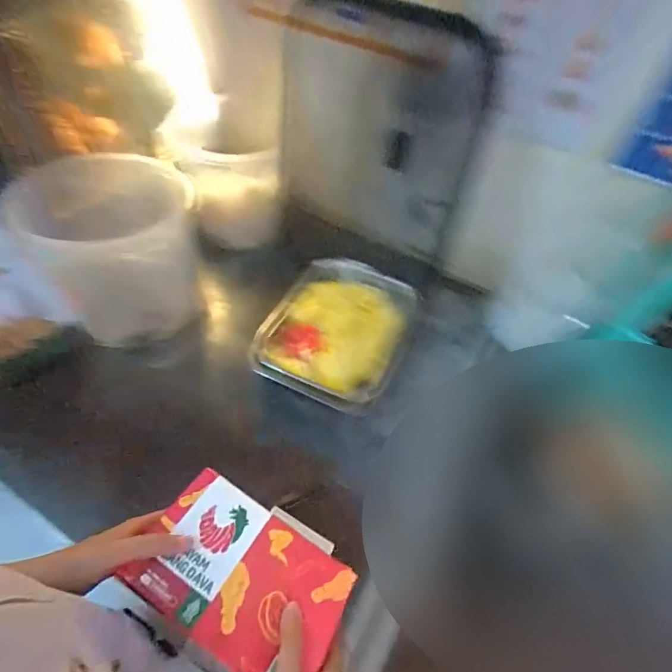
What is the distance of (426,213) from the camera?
3.003 ft

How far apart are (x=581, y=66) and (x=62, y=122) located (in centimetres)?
85.4

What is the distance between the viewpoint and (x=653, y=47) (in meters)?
0.622

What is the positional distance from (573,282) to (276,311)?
1.732 feet

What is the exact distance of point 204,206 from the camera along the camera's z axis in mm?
831

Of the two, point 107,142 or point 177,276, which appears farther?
point 107,142

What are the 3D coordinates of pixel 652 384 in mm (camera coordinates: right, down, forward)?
(518, 79, 683)

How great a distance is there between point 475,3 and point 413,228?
0.412m

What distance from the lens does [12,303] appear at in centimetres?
68.0

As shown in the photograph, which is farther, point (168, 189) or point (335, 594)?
point (168, 189)

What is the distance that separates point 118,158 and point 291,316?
0.382 metres

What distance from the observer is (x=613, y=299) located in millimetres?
681

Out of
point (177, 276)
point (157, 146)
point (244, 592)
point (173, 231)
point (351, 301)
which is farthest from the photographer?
point (157, 146)

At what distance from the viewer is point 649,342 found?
0.656 m

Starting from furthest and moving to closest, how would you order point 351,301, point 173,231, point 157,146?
point 157,146, point 351,301, point 173,231

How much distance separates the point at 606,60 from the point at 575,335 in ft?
1.423

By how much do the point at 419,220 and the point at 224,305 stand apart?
0.465 metres

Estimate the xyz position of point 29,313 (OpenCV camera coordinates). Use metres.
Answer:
(-0.508, -0.037, 0.690)

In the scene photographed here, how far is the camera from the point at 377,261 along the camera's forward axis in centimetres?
97.4

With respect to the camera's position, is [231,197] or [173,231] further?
[231,197]

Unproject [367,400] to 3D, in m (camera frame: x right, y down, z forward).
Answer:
(0.049, 0.099, 0.636)

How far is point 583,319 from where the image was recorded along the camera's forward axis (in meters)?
0.721

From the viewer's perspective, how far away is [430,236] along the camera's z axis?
933mm
